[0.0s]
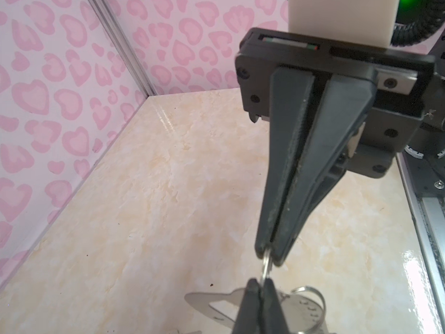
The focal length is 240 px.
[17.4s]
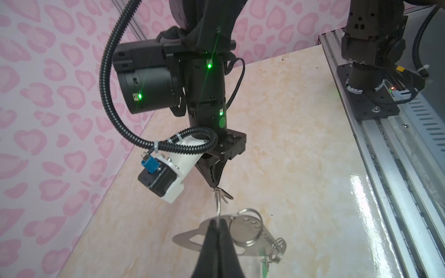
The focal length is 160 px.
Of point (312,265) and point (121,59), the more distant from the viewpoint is point (312,265).
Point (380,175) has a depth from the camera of 282 millimetres.
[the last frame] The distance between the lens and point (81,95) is 521 millimetres.
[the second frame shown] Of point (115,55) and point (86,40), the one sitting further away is point (86,40).
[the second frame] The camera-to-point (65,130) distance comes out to 477 millimetres.
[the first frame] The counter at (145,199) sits 553 millimetres from the camera.
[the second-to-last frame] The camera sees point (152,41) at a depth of 773 millimetres.
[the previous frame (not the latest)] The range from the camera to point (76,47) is 678 millimetres.
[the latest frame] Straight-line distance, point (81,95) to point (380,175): 812 millimetres.
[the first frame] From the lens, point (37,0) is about 596 millimetres away.
